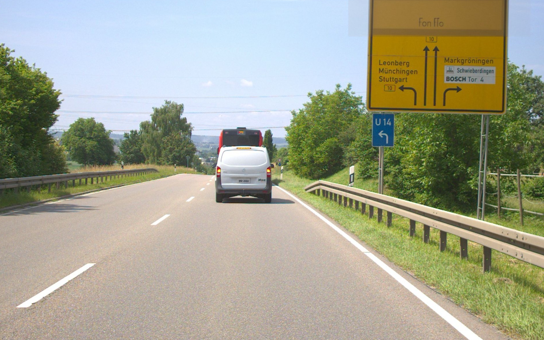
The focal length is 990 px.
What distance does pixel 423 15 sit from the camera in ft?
87.6

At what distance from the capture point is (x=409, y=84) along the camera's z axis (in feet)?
87.8

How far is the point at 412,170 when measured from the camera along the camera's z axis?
3892 centimetres

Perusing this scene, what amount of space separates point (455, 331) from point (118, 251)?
26.0 ft

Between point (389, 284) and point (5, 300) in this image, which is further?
point (389, 284)

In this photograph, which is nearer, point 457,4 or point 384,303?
point 384,303

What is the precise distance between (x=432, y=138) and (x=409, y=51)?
9.13m

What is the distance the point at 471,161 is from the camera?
34.5 meters

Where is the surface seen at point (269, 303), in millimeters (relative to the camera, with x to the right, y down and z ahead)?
(-31, 1381, 10310)

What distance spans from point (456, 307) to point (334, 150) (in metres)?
70.1

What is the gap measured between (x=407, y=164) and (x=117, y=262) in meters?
26.7

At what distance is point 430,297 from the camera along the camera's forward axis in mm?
10845

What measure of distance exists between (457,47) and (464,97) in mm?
1326

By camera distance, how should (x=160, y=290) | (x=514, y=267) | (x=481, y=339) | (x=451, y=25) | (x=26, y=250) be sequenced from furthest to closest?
(x=451, y=25), (x=26, y=250), (x=514, y=267), (x=160, y=290), (x=481, y=339)

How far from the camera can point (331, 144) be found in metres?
79.5

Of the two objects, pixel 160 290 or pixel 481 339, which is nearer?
pixel 481 339

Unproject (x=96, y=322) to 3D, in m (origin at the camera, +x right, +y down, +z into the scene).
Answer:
(-1.62, 1.39, 9.11)

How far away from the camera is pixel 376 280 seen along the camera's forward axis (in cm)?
1222

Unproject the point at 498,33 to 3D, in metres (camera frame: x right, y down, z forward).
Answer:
(6.08, -3.64, 26.60)

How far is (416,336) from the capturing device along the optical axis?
8.56 meters

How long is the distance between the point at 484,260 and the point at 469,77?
13550 millimetres

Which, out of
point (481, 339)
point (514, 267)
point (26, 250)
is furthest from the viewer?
point (26, 250)

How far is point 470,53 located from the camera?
26660mm
